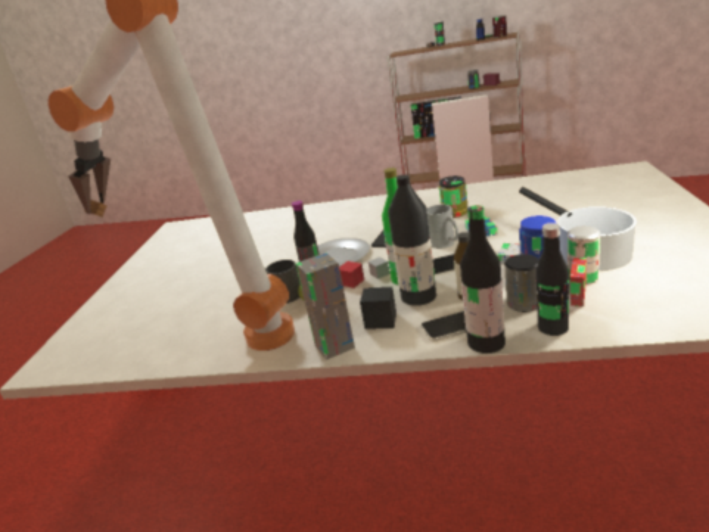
<question>camera to the mug at pixel column 441, row 226 distance pls
(1) 3.13m (2) 1.52m</question>
<answer>2</answer>
<question>Distance of the mug at pixel column 441, row 226 relative to the bottle at pixel column 304, row 235?
(1) 0.74m (2) 0.39m</question>
<answer>2</answer>
<question>Could you work out the distance between the pot at pixel column 602, row 218 and the point at column 103, row 90?
(1) 0.60m (2) 1.22m (3) 0.14m (4) 0.29m</question>
<answer>2</answer>
<question>Which is the far one, the point at column 267, row 344 or the bottle at pixel column 304, row 235?
(1) the point at column 267, row 344 (2) the bottle at pixel column 304, row 235</question>
<answer>2</answer>
<question>Compute the depth of the pot at pixel column 602, row 218 in camera coordinates.
(1) 2.89m (2) 1.41m (3) 2.02m</question>
<answer>2</answer>
<question>What's the 3D distance the point at column 267, row 344 to the point at column 401, row 274?
(1) 0.76m (2) 0.35m</question>
<answer>2</answer>
<question>Guess how far the point at column 152, row 347 is from the lens.
(1) 1.33m (2) 2.60m (3) 0.68m</question>
<answer>1</answer>
<question>Depth reading at the point at column 286, row 327?
(1) 1.24m (2) 2.58m</question>
<answer>1</answer>
